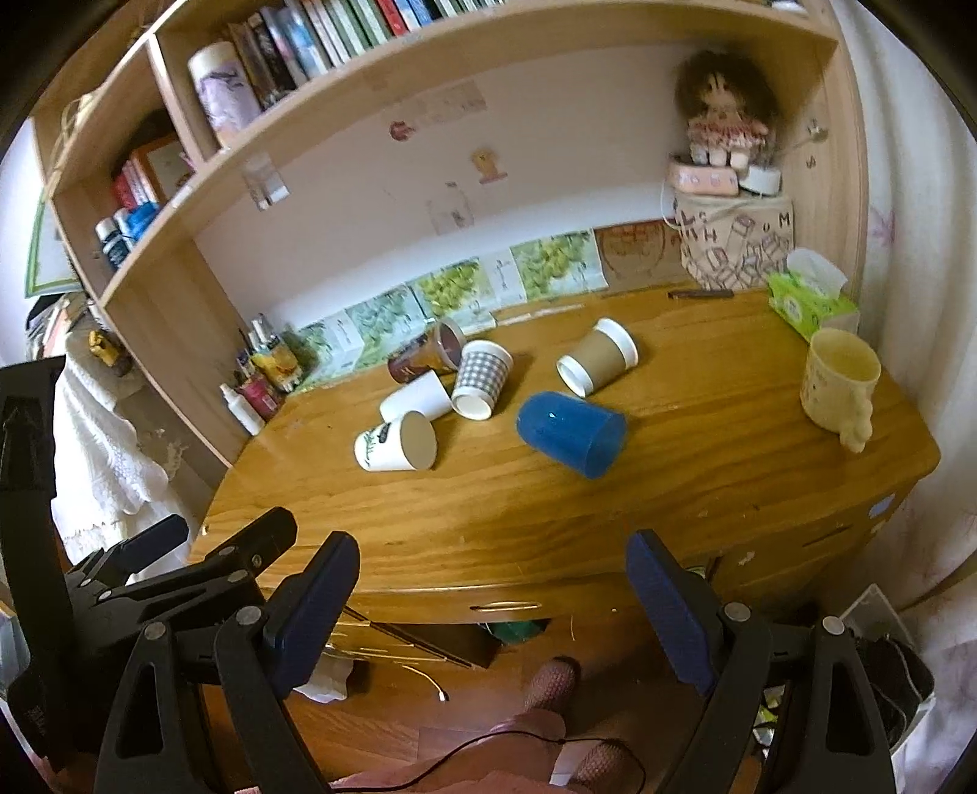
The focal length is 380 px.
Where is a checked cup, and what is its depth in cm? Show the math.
Pixel: (482, 379)
Edge pixels: (472, 419), (491, 341)
Span in pixels = √((491 - 472)² + (419 - 341)²) = 80 px
Real span ≈ 10.5 cm
Depth = focal length × real span / span in pixels = 380 × 10.5 / 80 = 49.9 cm
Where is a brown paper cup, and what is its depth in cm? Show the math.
Pixel: (599, 358)
Edge pixels: (582, 339), (613, 380)
Span in pixels = √((613 - 582)² + (380 - 339)²) = 51 px
Real span ≈ 6.2 cm
Depth = focal length × real span / span in pixels = 380 × 6.2 / 51 = 46.2 cm
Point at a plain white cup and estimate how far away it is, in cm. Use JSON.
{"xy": [415, 397], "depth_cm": 48.9}
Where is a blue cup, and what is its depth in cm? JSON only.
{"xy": [571, 432], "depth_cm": 35.3}
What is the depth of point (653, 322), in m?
0.520
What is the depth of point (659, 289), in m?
0.578
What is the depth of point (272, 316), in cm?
73.0
